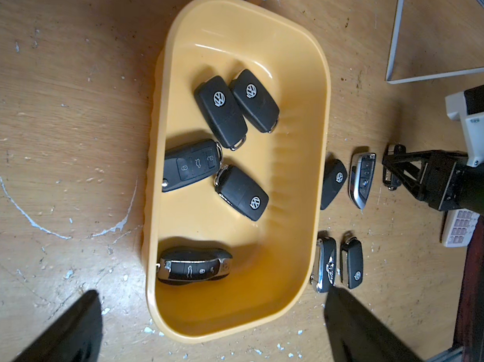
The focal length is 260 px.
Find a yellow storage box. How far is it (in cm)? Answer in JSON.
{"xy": [232, 38], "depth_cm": 24.5}
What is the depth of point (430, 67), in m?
0.480
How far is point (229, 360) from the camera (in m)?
0.306
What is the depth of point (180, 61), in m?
0.245
